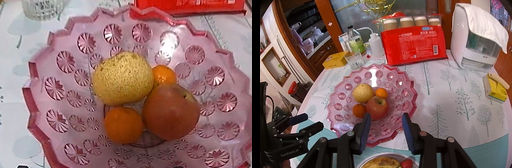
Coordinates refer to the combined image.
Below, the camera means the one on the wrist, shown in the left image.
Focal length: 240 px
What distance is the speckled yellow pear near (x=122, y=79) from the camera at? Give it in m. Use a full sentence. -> The speckled yellow pear near (x=122, y=79) lies at roughly 0.259 m from the camera.
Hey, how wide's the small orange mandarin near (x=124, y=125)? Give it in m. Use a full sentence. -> The small orange mandarin near (x=124, y=125) is approximately 0.044 m in width.
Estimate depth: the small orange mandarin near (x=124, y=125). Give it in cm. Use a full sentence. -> The small orange mandarin near (x=124, y=125) lies at roughly 25.7 cm from the camera.
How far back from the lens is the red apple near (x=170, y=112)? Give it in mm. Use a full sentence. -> The z-distance from the camera to the red apple near (x=170, y=112) is 252 mm.
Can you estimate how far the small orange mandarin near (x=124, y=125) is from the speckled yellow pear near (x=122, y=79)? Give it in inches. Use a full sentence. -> Going straight from the speckled yellow pear near (x=122, y=79) to the small orange mandarin near (x=124, y=125) covers 2.0 in.
